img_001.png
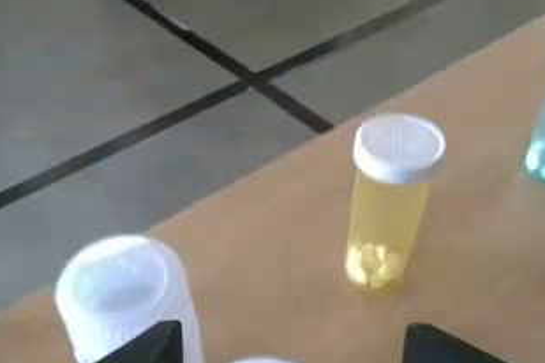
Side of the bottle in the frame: right.
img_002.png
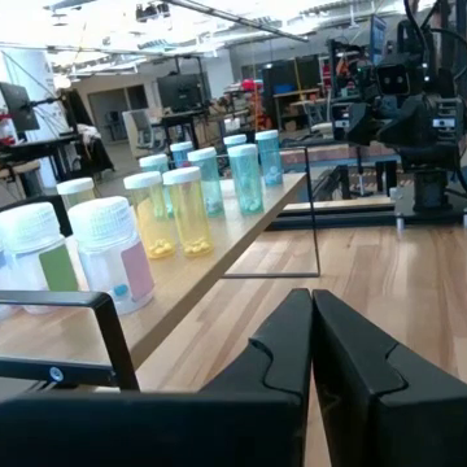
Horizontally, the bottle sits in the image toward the left.
